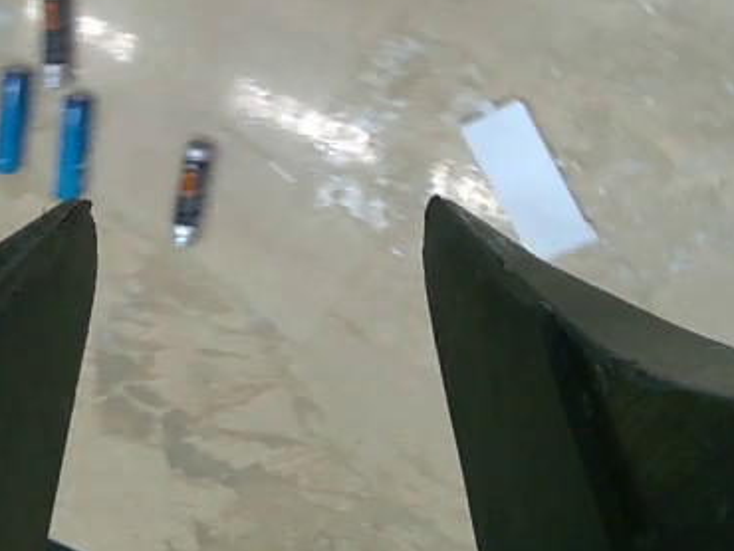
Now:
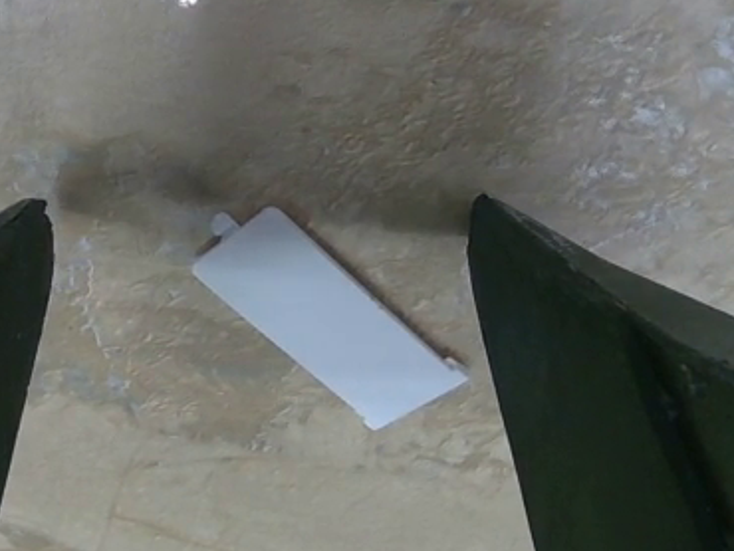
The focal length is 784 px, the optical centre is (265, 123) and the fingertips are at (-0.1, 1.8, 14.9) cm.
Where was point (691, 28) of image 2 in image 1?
out of view
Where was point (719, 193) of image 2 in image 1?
out of view
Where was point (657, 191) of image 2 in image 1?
[729, 135]
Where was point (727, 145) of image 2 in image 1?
out of view
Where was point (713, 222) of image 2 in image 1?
out of view
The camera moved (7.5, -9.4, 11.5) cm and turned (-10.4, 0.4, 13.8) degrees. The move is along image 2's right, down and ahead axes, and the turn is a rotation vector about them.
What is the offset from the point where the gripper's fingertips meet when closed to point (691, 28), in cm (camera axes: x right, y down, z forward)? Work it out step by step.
In image 1: out of view, so can't triangulate
Estimated depth: about 12.9 cm
Right of the camera = (x - centre x) * depth / focal length = (691 - 265) * 12.9 / 784 = 7.0 cm
Down from the camera = (y - centre y) * depth / focal length = (28 - 123) * 12.9 / 784 = -1.6 cm
Offset = (right, down, depth) - fingertips = (7.0, -1.6, 12.9) - (-0.1, 1.8, 14.9) = (7.1, -3.4, -2.0) cm
Would closing now pinch that exact spot? no
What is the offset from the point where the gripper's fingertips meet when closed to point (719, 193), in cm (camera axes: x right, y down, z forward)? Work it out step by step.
In image 1: out of view, so can't triangulate
Estimated depth: about 14.4 cm
Right of the camera = (x - centre x) * depth / focal length = (719 - 265) * 14.4 / 784 = 8.3 cm
Down from the camera = (y - centre y) * depth / focal length = (193 - 123) * 14.4 / 784 = 1.3 cm
Offset = (right, down, depth) - fingertips = (8.3, 1.3, 14.4) - (-0.1, 1.8, 14.9) = (8.4, -0.5, -0.5) cm
Would closing now pinch that exact spot? no
